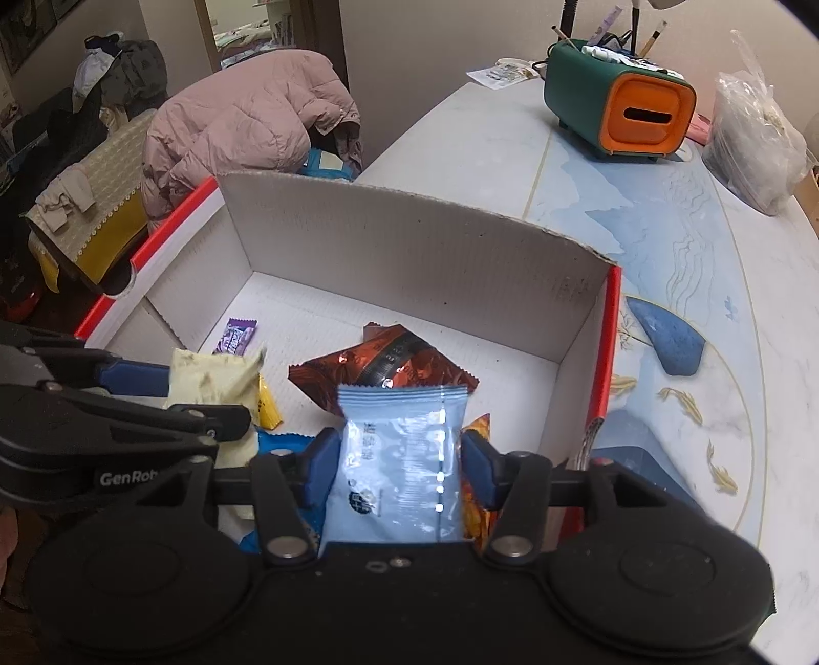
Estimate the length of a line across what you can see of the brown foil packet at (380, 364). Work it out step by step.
Actual size ≈ 8.7 cm
Endpoints: (290, 380), (442, 354)
Size in pixels = √((442 - 290)² + (380 - 354)²) = 154 px
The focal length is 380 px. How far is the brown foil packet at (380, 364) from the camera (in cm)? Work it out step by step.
Distance = focal length × actual size / size in pixels = 380 × 8.7 / 154 = 21.5 cm
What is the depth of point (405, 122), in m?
1.020
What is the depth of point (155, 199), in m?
0.742
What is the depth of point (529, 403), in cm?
24.7
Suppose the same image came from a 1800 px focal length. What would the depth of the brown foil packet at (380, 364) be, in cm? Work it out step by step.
Distance = focal length × actual size / size in pixels = 1800 × 8.7 / 154 = 101.7 cm
